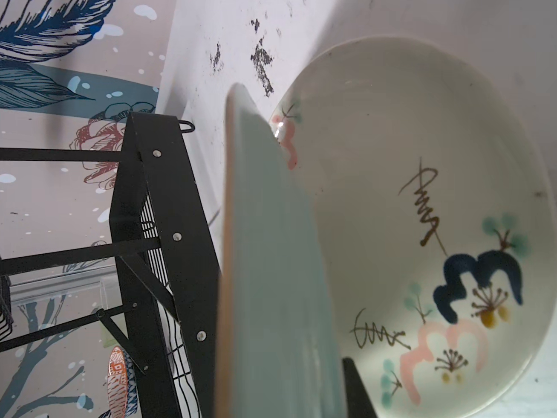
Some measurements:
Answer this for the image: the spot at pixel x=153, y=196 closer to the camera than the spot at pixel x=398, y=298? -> no
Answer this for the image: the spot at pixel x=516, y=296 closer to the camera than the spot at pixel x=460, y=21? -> yes
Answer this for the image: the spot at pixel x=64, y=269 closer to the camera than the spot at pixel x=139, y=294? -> no
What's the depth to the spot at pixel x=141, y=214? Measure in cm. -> Roughly 55.8 cm.
